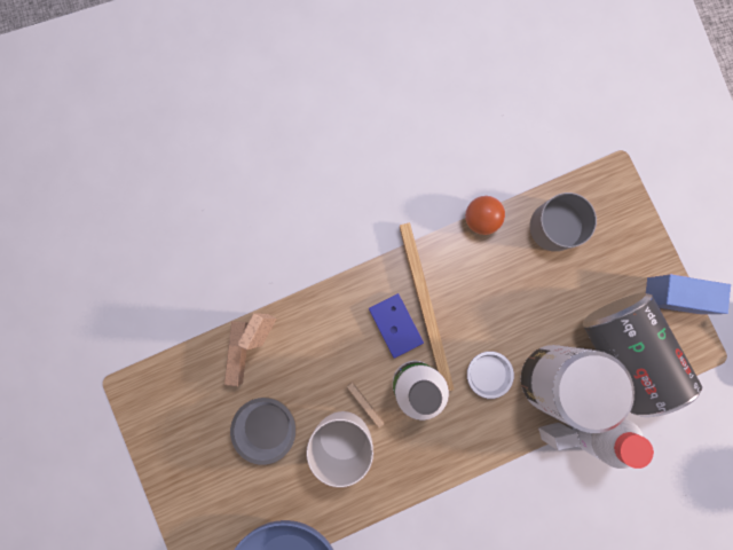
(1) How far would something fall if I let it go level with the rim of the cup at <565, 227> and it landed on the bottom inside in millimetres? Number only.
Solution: 35
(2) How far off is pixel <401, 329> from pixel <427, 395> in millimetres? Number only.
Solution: 113
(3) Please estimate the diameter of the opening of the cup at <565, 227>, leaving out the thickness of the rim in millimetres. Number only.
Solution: 57
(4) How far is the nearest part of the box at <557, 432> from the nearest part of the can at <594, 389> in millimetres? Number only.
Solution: 11
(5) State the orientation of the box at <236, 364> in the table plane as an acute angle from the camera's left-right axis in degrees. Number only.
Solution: 84
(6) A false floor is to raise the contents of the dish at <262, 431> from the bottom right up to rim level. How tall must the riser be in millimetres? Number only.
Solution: 21
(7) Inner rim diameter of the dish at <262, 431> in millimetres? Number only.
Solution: 61
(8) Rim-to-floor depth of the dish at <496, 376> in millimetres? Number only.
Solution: 11
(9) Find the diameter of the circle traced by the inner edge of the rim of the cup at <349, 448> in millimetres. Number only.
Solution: 61
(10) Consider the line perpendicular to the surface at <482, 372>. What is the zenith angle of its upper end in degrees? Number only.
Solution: 0
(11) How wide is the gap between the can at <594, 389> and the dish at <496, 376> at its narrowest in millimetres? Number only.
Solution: 10
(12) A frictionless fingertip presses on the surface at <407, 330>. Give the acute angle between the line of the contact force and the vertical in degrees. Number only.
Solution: 0
